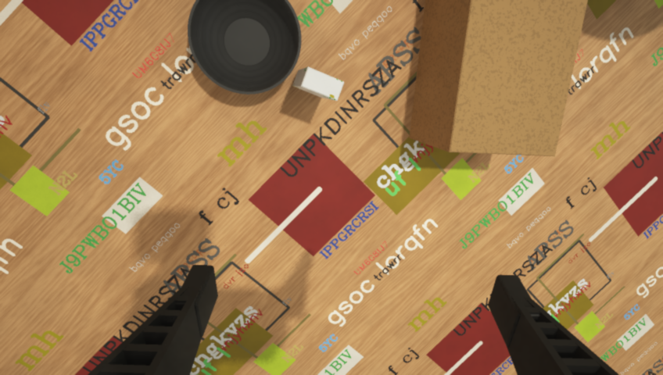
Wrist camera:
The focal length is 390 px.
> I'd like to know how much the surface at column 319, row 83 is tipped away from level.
0 degrees
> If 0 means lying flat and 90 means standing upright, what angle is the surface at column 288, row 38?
53 degrees
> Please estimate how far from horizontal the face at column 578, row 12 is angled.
0 degrees
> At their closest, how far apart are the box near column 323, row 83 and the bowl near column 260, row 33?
7mm
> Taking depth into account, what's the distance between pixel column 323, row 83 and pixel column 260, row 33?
101mm
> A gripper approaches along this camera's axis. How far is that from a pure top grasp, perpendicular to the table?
18 degrees
